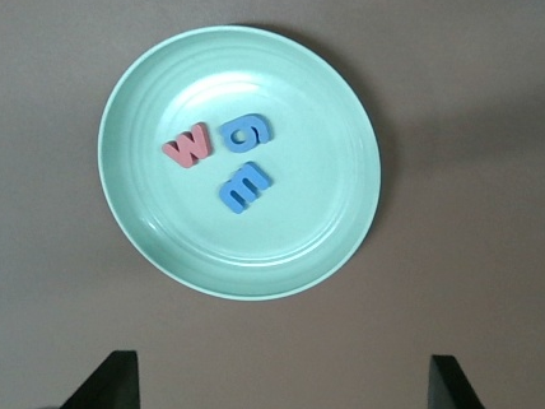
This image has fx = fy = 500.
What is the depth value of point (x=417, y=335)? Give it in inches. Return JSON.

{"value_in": 15.7}

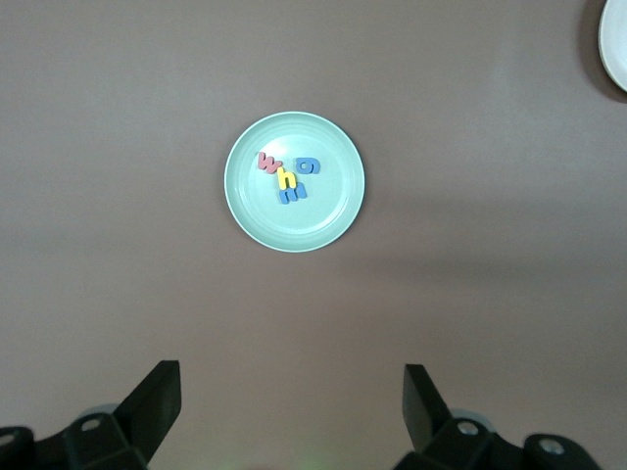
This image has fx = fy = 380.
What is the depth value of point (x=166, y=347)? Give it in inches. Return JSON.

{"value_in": 24.5}

